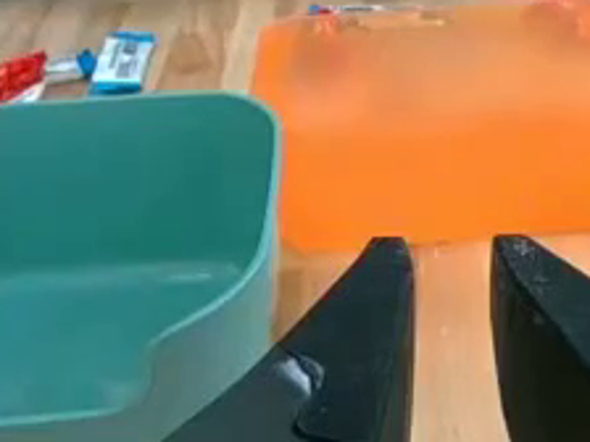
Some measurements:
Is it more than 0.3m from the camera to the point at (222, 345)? no
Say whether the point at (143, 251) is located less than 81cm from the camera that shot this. yes
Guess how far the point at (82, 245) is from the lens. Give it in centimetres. 36.9cm
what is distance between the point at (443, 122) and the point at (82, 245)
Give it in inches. 6.2in
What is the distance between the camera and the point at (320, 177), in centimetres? 35.0cm
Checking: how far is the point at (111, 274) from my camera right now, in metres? 0.371m
